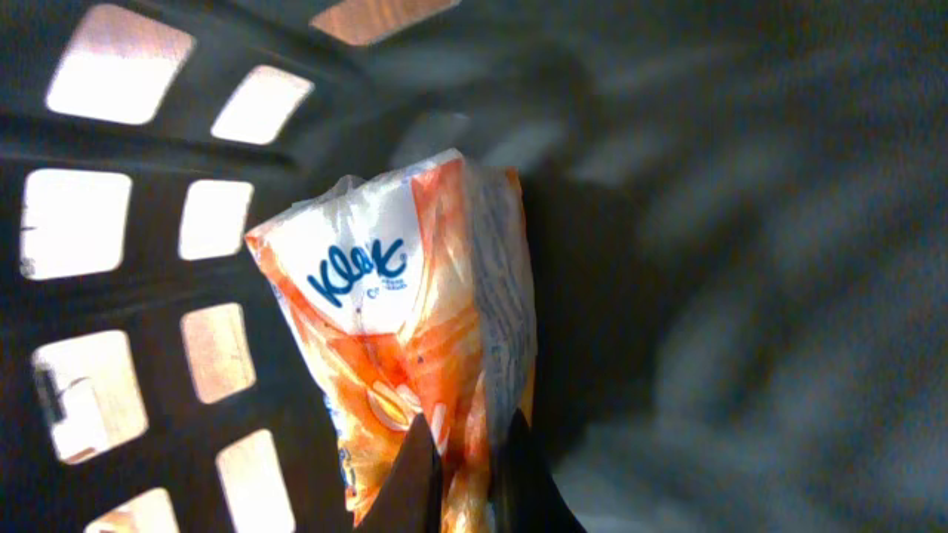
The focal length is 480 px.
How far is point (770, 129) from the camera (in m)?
0.10
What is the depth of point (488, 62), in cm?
11.9
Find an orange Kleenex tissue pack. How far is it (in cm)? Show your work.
Location: (393, 258)
Edges: (371, 181), (487, 488)
Span in pixels = sqrt((487 - 371)^2 + (488 - 181)^2) = 328 px
Actual span: about 5.7 cm
Depth = focal length * actual span / span in pixels = 480 * 5.7 / 328 = 8.3 cm
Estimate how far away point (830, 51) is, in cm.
9.3
